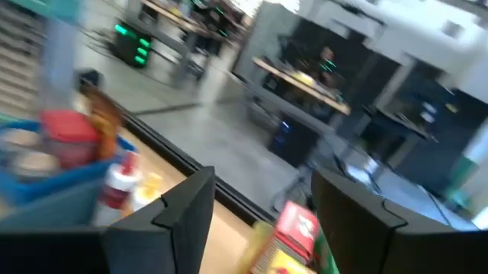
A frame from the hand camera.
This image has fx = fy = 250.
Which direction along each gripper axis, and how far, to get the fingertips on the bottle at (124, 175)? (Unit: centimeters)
left by 13.4 cm, down by 7.4 cm and forward by 13.0 cm
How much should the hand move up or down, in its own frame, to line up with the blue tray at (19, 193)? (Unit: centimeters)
down by 8.5 cm
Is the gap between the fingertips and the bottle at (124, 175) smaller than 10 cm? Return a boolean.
false
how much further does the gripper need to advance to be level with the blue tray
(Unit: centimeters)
about 11.2 cm
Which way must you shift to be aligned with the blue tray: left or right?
left
